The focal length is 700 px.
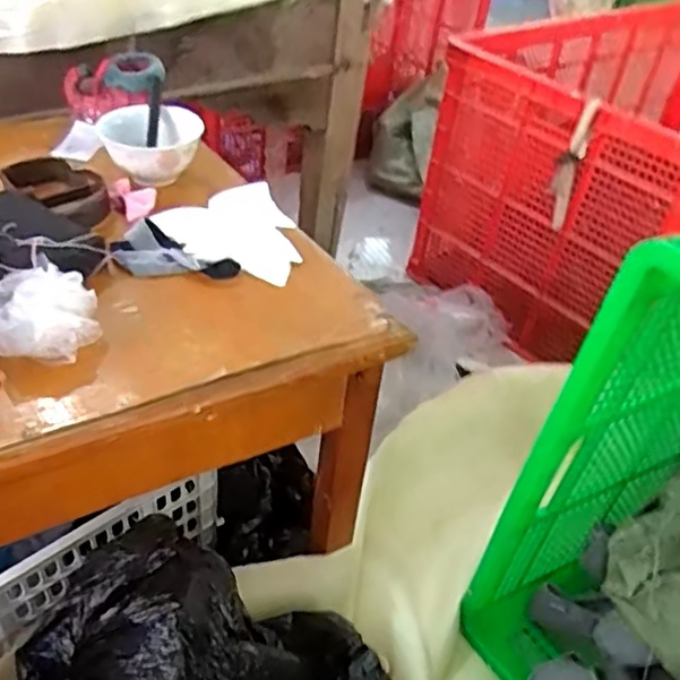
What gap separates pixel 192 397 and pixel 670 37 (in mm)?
1985

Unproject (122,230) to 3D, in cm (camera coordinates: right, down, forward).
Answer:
(-24.8, -11.4, 81.0)

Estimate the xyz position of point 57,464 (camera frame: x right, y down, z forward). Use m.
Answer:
(-0.231, 0.102, 0.539)

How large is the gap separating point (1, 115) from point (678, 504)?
108.8cm

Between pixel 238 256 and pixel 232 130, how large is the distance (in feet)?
4.897

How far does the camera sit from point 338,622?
856 millimetres

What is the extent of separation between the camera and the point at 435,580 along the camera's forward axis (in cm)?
104.5

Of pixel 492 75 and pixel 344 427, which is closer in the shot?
pixel 344 427

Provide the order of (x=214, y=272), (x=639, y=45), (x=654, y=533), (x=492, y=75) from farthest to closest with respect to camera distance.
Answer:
(x=639, y=45) > (x=492, y=75) > (x=654, y=533) > (x=214, y=272)

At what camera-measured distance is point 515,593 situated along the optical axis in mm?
1050

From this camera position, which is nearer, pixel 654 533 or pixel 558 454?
pixel 558 454

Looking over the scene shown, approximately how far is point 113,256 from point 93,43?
17.77 inches

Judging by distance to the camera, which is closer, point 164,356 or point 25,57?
point 164,356

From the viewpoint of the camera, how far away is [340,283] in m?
0.752

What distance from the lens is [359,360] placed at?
68.3 centimetres

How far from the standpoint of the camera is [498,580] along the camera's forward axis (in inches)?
40.04

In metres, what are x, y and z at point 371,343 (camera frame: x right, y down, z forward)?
(0.027, 0.010, 0.681)

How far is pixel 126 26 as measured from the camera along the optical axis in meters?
1.048

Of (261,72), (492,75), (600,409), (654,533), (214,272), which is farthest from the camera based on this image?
(492,75)

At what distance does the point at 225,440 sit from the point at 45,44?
2.146 feet

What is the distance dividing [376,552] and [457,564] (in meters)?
0.193

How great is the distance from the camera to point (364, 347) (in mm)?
677

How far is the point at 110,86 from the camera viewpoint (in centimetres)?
96.9
